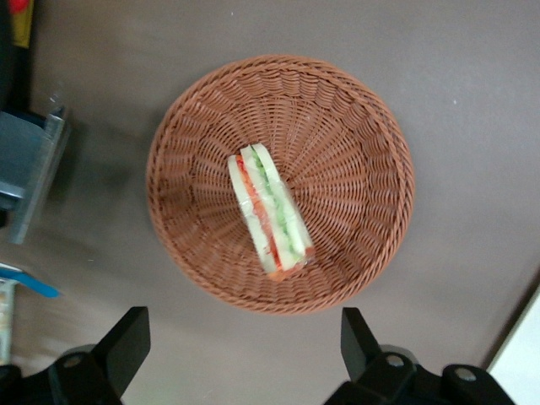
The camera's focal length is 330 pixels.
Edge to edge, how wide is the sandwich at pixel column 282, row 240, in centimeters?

Around 5.1 cm across.

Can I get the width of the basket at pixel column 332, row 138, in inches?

It measures about 11.4 in.

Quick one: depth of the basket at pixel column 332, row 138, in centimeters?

Its depth is about 37.2 cm.

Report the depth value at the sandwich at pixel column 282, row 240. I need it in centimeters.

About 30.8 cm from the camera.

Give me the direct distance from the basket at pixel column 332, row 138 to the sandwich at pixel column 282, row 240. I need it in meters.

Somewhere around 0.140 m.

